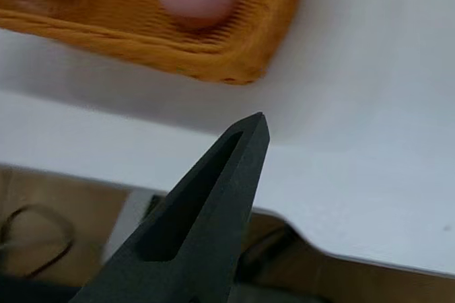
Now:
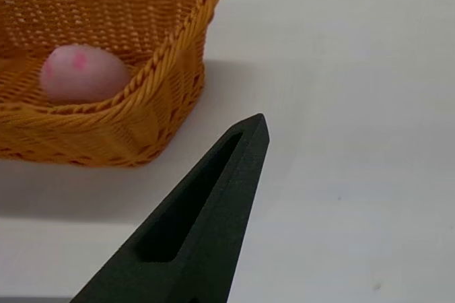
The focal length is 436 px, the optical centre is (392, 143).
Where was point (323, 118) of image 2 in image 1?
[410, 52]
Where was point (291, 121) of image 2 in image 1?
[379, 52]
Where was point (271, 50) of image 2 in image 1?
out of view
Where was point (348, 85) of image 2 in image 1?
[436, 16]
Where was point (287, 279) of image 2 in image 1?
[372, 208]
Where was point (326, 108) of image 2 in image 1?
[414, 41]
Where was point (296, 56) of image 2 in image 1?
out of view
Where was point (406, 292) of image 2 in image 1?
out of view
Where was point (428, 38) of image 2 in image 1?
out of view
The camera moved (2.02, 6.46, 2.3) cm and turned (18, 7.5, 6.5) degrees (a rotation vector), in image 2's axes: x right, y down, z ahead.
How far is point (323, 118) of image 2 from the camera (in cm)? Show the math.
Match in image 1: (410, 52)
Lens distortion: small
With the camera's turn undone = (410, 52) rotated by (-18, -7.5, -6.5) degrees = (350, 192)
Parallax in y = 192 - 118 = 74 px
Pixels from centre = 192 - 143 = 49 px
Depth = (focal length * move down - pixels from centre * move ahead) / parallax = (436 * 6.46 - 49 * 2.3) / 74 = (2816.56 - 112.7) / 74 = 2703.86 / 74 = 36.5 cm
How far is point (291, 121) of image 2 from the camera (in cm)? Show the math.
Match in image 1: (379, 52)
Lens distortion: small
With the camera's turn undone = (379, 52) rotated by (-18, -7.5, -6.5) degrees = (319, 195)
Parallax in y = 195 - 121 = 74 px
Pixels from centre = 195 - 143 = 52 px
Depth = (focal length * move down - pixels from centre * move ahead) / parallax = (436 * 6.46 - 52 * 2.3) / 74 = (2816.56 - 119.6) / 74 = 2696.96 / 74 = 36.4 cm
